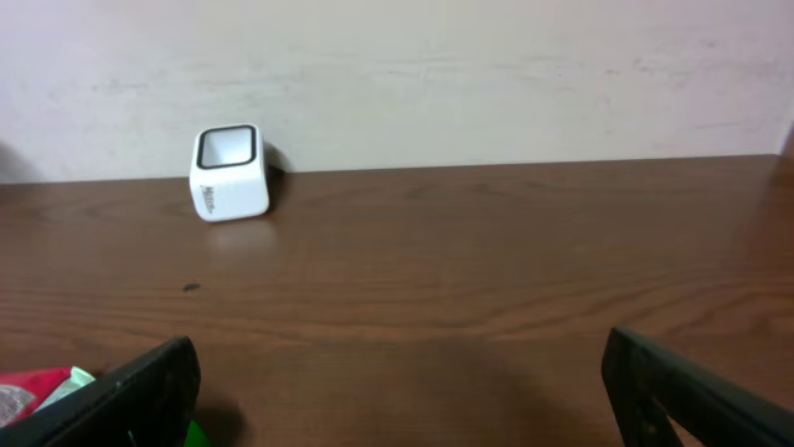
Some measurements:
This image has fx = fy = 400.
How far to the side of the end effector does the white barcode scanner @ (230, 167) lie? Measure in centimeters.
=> left 19.8 centimeters
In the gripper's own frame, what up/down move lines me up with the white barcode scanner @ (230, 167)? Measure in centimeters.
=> down 6.8 centimeters
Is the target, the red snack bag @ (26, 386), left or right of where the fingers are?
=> left
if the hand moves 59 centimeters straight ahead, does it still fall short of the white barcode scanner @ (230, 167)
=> nope
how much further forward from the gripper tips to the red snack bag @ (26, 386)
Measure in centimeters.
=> approx. 11.9 centimeters
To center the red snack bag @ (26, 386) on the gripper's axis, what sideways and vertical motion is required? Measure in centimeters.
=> left 24.0 centimeters, down 13.5 centimeters
